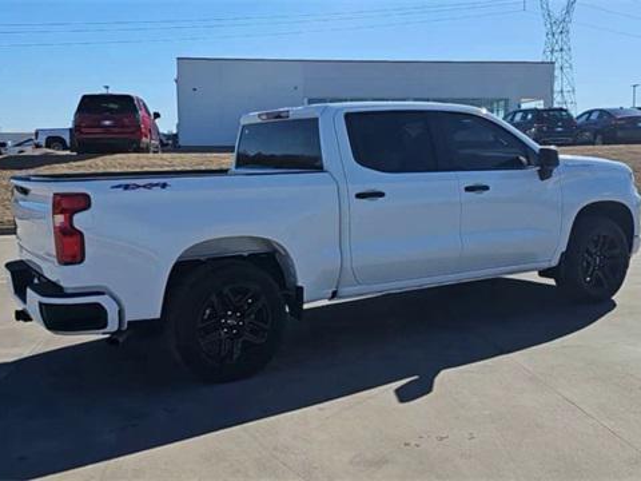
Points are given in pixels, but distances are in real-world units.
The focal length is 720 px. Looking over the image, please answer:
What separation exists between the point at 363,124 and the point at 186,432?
9.11ft

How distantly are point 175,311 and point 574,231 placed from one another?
3.98 m

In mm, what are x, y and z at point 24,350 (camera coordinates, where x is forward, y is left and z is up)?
(5820, 2389, -890)

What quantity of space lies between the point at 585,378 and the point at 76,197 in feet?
11.5

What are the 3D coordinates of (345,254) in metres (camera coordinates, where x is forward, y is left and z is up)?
(5.37, -0.18, -0.10)

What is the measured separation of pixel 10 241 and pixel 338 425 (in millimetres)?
9944

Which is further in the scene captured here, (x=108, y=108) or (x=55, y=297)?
(x=108, y=108)

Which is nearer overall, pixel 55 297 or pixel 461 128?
pixel 55 297

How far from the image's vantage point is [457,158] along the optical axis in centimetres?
605

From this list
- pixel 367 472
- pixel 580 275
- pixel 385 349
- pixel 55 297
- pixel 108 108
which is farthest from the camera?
pixel 108 108

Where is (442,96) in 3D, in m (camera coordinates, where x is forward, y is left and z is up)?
(42.84, -7.27, 8.54)

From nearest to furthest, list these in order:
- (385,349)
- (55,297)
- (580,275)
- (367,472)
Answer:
(367,472) → (55,297) → (385,349) → (580,275)

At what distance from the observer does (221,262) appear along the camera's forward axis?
4930 millimetres

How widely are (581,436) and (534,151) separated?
3.09 meters

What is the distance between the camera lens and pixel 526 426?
414cm

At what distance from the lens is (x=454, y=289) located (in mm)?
7750

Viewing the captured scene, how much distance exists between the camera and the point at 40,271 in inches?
190

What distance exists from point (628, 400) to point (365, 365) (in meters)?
1.80

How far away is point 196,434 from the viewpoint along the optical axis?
4.14 meters

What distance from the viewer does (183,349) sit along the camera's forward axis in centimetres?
478

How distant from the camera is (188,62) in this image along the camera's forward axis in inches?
1521

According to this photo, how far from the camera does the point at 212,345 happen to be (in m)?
4.89

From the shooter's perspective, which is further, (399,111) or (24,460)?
(399,111)
